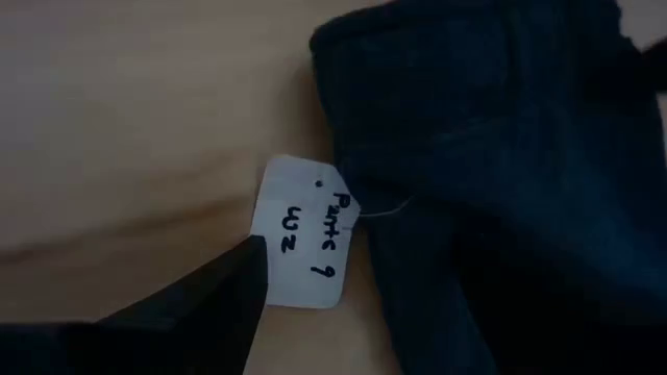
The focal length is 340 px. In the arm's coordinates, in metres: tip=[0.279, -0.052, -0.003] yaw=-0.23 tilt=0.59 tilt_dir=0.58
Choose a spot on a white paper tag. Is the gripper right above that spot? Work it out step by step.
White paper tag: at (309, 245)
Going straight down, the gripper lands at: (367, 249)
Gap right in the picture ~ -0.018 m
Gap up in the picture ~ 0.002 m
Picture right, in the arm's axes = (cos(yaw), sin(yaw)) = (cos(-0.23), sin(-0.23)) = (0.974, -0.228)
Picture up, in the arm's axes = (-sin(yaw), cos(yaw)) = (0.228, 0.974)
Move = gap right * picture right + gap up * picture up = -0.018 * (0.974, -0.228) + 0.002 * (0.228, 0.974) = (-0.017, 0.006) m
New position = tip + move = (0.279, -0.052) + (-0.017, 0.006) = (0.262, -0.046) m
Distance to move = sqrt((-0.017)**2 + 0.006**2) = 0.018 m
Lined up (within 0.02 m)? 0.018 < 0.02, so yes
